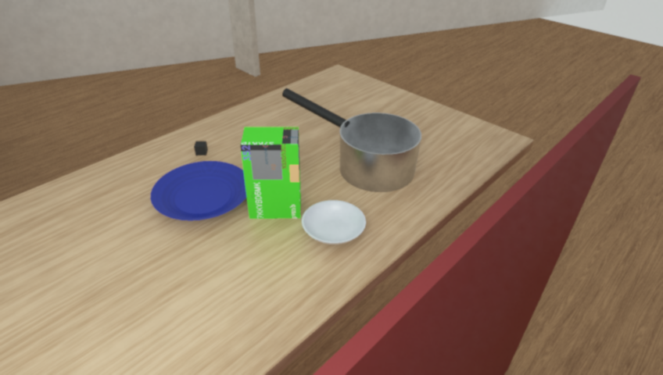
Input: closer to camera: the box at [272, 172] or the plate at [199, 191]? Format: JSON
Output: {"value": "box"}
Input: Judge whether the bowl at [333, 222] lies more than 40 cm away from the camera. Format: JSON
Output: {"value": true}
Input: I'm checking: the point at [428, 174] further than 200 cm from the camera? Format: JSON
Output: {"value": false}
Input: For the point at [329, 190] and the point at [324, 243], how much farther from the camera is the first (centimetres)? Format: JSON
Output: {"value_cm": 14.6}
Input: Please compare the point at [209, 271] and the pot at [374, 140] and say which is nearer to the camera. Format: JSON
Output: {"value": "point at [209, 271]"}
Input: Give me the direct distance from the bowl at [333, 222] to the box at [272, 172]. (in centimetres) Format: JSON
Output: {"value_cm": 15.3}
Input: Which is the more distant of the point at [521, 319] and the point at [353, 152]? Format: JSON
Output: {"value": "point at [521, 319]"}
